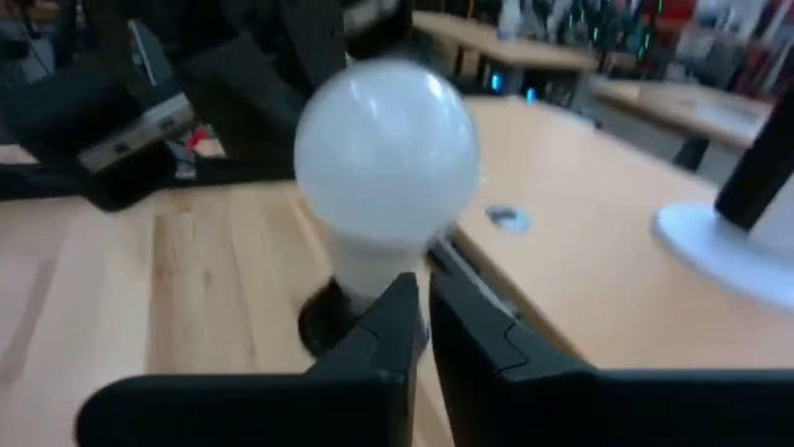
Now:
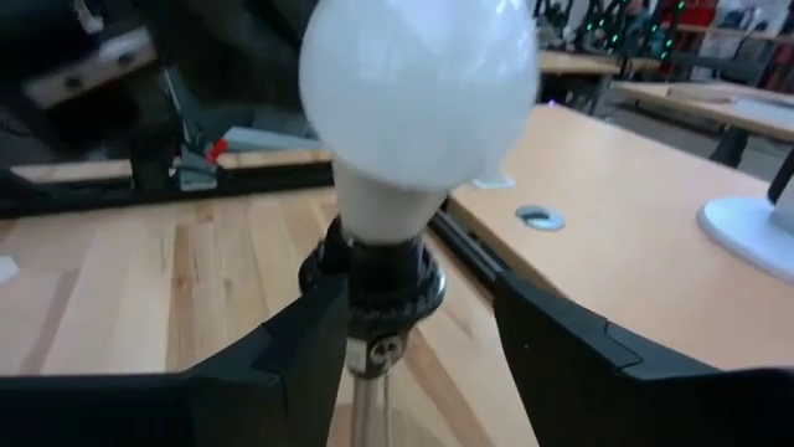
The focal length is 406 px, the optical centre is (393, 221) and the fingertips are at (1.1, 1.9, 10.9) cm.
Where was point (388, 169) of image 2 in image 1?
[366, 229]
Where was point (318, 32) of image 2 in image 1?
[309, 130]
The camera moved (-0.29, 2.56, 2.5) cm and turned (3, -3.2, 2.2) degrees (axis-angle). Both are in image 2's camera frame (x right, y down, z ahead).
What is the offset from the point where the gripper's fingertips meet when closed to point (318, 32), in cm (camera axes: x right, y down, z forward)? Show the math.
In image 1: (309, 130)
Lens distortion: small
Corrected for the turn = (309, 130) rotated by (-3, 3.2, -2.2) degrees = (330, 156)
Disparity in y = 156 - 32 = 124 px
Pixels from centre = 156 - 221 = -65 px
Depth = (focal length × move down - pixels from centre × move ahead) / disparity = (406 × 2.56 - (-65) × 2.5) / 124 = (1039.36 - (-162.5)) / 124 = 1201.86 / 124 = 9.7 cm
Right of the camera = (x - centre x) × depth / focal length = (318 - 393) × 9.7 / 406 = -1.8 cm
Down from the camera = (y - centre y) × depth / focal length = (32 - 221) × 9.7 / 406 = -4.5 cm
Offset = (right, down, depth) - fingertips = (-1.8, -4.5, 9.7) - (1.1, 1.9, 10.9) = (-2.9, -6.4, -1.2) cm
Is that point where the fingertips would close? no
